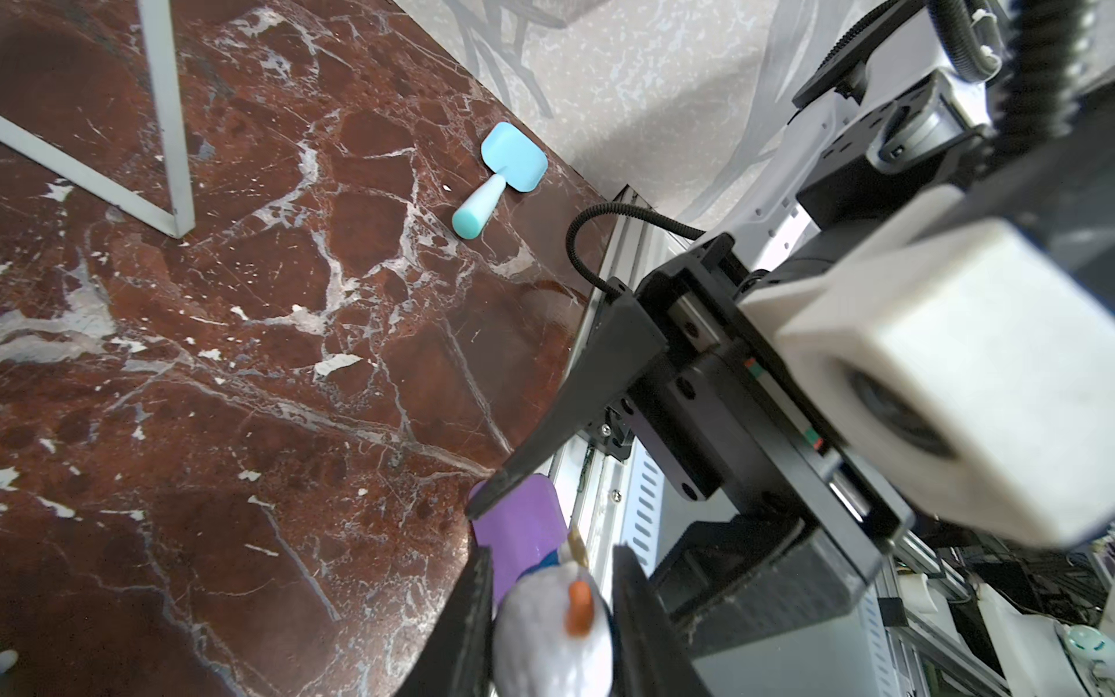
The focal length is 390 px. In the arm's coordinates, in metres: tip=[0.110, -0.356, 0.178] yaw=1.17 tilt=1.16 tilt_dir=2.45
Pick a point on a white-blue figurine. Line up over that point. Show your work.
White-blue figurine: at (552, 633)
Where the gripper would land: (378, 612)
Error right in the image: about -0.011 m (as if seen from straight overhead; perspective puts the point's pixel right of the landing spot)
Error up in the image: about -0.011 m
Image right, in the arm's axes = (cos(yaw), sin(yaw)) = (cos(1.17), sin(1.17)) = (0.390, 0.921)
Image up, in the arm's axes = (-sin(yaw), cos(yaw)) = (-0.921, 0.390)
Move = error right * image right + error up * image up = -0.011 * (0.390, 0.921) + (-0.011) * (-0.921, 0.390) = (0.006, -0.014) m
Goal = tip + move = (0.110, -0.356) + (0.006, -0.014) = (0.116, -0.370) m
Length of the move = sqrt(0.006^2 + (-0.014)^2) = 0.015 m
Lined up already (within 0.02 m)? 0.015 < 0.02, so yes
